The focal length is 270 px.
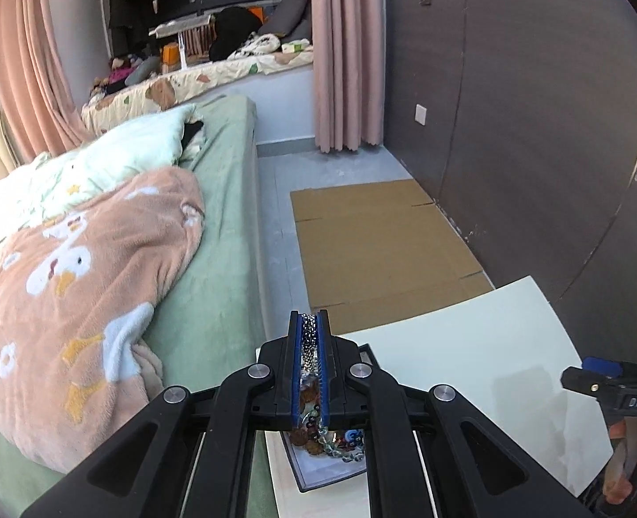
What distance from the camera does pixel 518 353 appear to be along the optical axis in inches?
10.96

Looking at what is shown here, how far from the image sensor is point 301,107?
1.449 metres

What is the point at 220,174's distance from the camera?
618mm

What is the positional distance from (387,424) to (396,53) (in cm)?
167.5

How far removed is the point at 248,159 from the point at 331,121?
0.850 m

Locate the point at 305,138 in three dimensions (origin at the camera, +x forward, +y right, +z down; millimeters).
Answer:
(1589, -74, -753)

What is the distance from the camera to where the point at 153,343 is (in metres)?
0.312

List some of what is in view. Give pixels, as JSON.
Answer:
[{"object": "silver chain", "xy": [309, 336]}]

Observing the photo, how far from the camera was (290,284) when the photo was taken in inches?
37.32

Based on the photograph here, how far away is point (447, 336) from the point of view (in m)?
0.313

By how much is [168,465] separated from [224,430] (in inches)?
0.68

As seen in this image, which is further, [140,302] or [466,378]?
[140,302]

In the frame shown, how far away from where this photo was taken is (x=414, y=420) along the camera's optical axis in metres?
0.066

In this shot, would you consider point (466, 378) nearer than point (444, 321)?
Yes

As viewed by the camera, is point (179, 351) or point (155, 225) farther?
point (155, 225)

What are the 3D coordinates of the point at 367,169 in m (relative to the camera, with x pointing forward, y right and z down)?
(1.479, 0.284, -0.508)

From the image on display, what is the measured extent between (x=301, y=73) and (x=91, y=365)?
1616mm

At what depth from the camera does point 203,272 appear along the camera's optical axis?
1.335 ft
